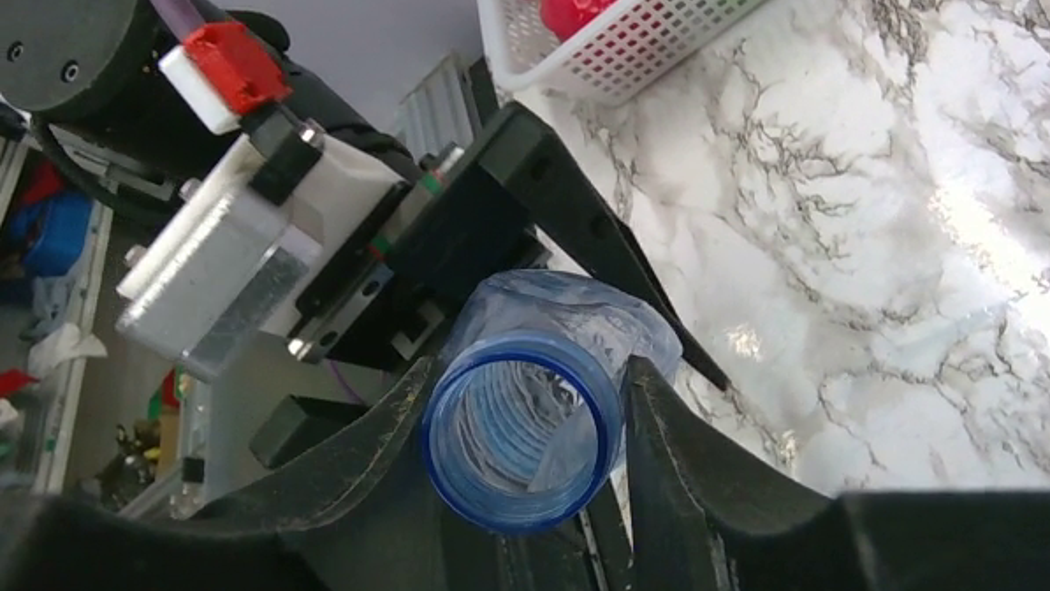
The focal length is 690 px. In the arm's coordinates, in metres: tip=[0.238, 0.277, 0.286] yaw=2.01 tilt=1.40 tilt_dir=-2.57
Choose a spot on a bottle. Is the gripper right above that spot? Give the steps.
Bottle: pixel (521, 423)
Where the gripper would land: (894, 521)
Offset right in the image ≈ 0.004 m
Offset up in the image ≈ -0.014 m (measured in the arm's xy plane; from this camera angle, the point appears above the landing spot)
Image right, in the arm's axes = (cos(yaw), sin(yaw)) = (cos(2.01), sin(2.01)) = (-0.425, 0.905)
Image up, in the arm's axes = (-sin(yaw), cos(yaw)) = (-0.905, -0.425)
Move = offset right × image right + offset up × image up = 0.004 × (-0.425, 0.905) + (-0.014) × (-0.905, -0.425) = (0.011, 0.010) m
New position = tip + move = (0.238, 0.277) + (0.011, 0.010) = (0.249, 0.287) m
Distance to move = √(0.011² + 0.010²) = 0.015 m
Lined up (within 0.02 m)? 0.015 < 0.02, so yes
